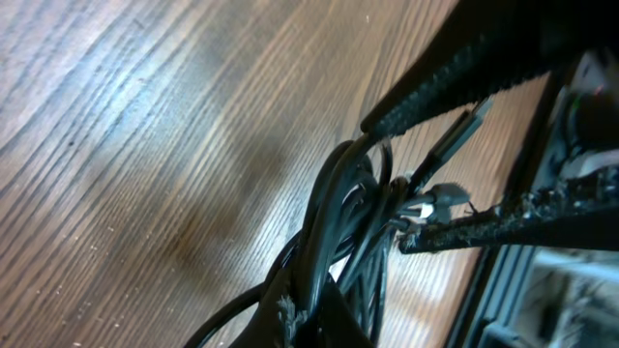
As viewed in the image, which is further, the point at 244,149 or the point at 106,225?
the point at 244,149

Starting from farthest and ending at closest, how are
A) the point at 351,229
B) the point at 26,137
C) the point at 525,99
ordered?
the point at 525,99 > the point at 26,137 > the point at 351,229

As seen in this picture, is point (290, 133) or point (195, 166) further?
point (290, 133)

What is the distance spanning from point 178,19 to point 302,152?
0.113m

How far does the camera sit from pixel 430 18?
0.903 feet

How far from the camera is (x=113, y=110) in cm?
17.5

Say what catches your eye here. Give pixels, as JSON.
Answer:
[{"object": "dark plug", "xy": [455, 140]}]

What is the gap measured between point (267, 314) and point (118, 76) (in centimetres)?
17.0

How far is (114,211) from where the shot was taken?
17.8 centimetres

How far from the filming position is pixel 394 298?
0.272 metres

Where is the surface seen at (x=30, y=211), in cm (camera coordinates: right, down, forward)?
(-14.5, 1.9, 16.1)

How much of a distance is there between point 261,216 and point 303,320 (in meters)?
0.147

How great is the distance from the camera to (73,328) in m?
0.172

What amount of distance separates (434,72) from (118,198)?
0.575ft

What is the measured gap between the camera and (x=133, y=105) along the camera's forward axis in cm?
17.9

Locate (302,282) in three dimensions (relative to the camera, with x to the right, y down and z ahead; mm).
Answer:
(-2, 27, 78)

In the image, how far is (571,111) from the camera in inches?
12.23

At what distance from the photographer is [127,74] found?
6.97 inches
